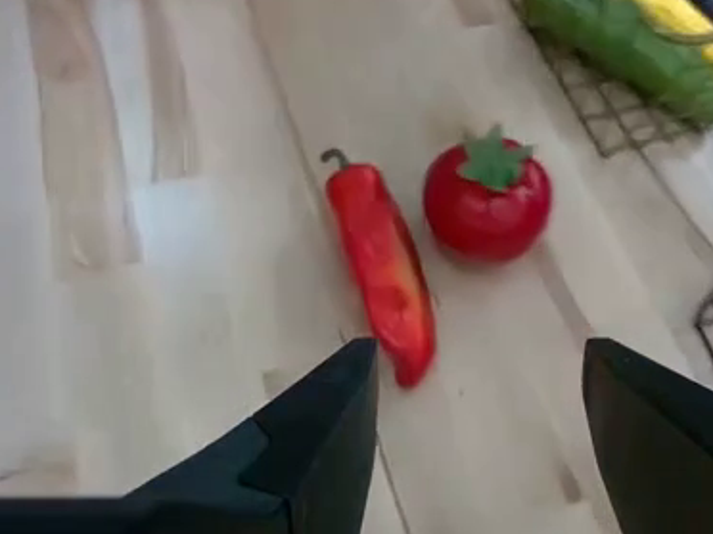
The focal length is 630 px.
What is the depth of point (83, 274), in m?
0.326
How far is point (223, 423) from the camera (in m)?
0.299
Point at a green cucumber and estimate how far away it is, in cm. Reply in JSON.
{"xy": [587, 18], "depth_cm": 41.3}
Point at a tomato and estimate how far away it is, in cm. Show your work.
Position in the image: (485, 184)
Opposite edges: (431, 228), (546, 171)
Apparent size = sqrt((546 - 431)^2 + (228 - 171)^2) = 128 px
True size ≈ 6.6 cm
Distance = focal length * true size / apparent size = 630 * 6.6 / 128 = 32.5 cm
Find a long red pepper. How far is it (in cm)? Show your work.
Position in the image: (378, 247)
Opposite edges: (348, 161), (423, 374)
Apparent size = sqrt((423 - 348)^2 + (374 - 161)^2) = 226 px
True size ≈ 12.1 cm
Distance = focal length * true size / apparent size = 630 * 12.1 / 226 = 33.7 cm
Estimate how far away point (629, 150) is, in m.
0.412
